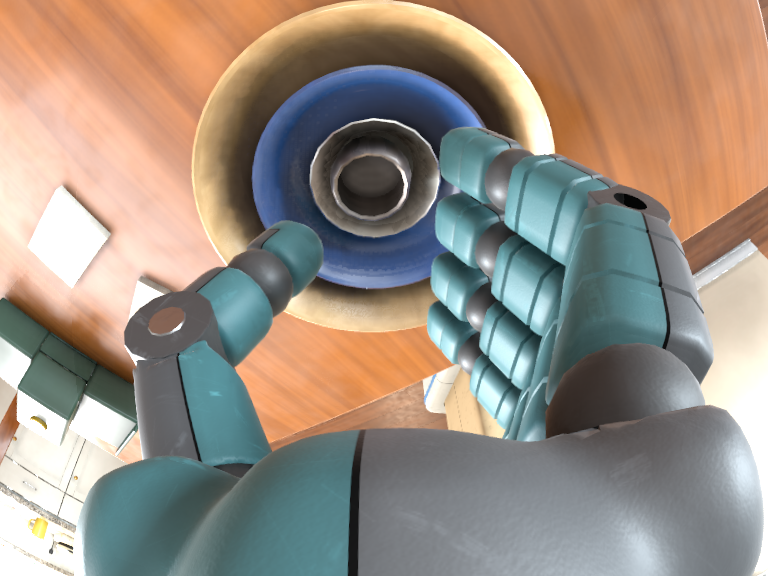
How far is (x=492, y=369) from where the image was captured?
15.8 cm

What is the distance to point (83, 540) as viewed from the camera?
0.120ft

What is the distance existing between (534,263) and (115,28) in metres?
0.280

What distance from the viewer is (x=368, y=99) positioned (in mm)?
210

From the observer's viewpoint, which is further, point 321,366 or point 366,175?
point 321,366

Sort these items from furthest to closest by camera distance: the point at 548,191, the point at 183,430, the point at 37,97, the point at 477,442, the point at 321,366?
the point at 321,366 > the point at 37,97 > the point at 548,191 > the point at 183,430 > the point at 477,442

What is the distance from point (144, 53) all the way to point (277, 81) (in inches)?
3.99

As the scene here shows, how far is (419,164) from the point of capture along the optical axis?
233mm

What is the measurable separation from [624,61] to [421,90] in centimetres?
15.0

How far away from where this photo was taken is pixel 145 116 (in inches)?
8.68

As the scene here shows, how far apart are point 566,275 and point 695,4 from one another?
0.277 metres

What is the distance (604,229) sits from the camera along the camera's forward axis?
0.246ft

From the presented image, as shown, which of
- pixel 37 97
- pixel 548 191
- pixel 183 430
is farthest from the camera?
pixel 37 97

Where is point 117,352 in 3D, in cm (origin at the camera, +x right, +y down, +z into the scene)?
(-29.2, 7.1, 36.6)

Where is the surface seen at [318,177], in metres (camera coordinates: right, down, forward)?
(-0.038, -0.065, 0.225)

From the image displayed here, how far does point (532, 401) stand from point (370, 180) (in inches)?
7.34

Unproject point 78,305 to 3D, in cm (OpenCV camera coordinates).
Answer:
(-31.1, 1.8, 32.3)

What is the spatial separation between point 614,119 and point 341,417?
2178 millimetres

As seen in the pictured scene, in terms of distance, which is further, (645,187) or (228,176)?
(645,187)

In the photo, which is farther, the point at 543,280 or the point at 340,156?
the point at 340,156

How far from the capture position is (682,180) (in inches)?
10.22

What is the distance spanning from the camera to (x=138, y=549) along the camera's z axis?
0.036 m

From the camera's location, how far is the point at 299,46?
0.176 metres
